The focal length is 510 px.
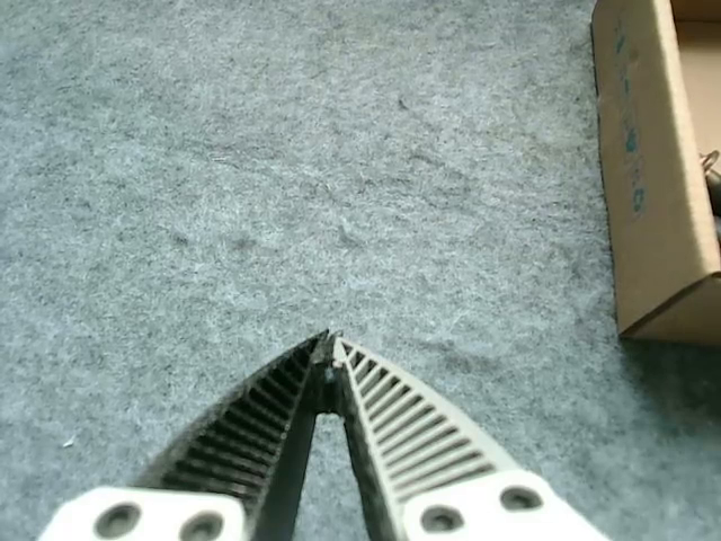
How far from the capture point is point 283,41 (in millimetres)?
235

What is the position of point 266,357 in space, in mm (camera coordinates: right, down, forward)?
(-32, 30, 172)

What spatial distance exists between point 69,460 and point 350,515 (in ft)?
0.299

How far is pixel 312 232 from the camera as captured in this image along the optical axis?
0.628ft

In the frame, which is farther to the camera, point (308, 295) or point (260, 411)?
point (308, 295)

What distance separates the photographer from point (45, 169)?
212 millimetres

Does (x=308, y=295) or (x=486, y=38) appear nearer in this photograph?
(x=308, y=295)

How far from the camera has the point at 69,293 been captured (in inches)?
7.35

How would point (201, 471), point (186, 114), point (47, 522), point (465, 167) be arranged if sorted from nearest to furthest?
1. point (201, 471)
2. point (47, 522)
3. point (465, 167)
4. point (186, 114)

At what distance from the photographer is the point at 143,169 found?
0.685 feet

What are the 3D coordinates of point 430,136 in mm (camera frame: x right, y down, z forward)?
(29, -54, 207)

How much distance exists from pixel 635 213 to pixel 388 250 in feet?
0.269

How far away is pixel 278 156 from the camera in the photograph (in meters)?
0.208

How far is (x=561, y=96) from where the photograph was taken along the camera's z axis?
0.212m

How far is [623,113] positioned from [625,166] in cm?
2.1

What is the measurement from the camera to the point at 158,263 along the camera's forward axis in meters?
0.190

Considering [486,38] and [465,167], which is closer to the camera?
[465,167]

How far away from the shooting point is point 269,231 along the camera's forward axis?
193 mm

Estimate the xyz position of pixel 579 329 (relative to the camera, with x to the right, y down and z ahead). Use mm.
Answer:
(73, 20, 170)

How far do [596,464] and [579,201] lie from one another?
0.305 feet

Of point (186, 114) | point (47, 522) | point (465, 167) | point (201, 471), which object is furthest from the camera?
point (186, 114)

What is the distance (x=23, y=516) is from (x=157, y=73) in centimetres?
18.1

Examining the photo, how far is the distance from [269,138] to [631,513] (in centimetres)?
18.2
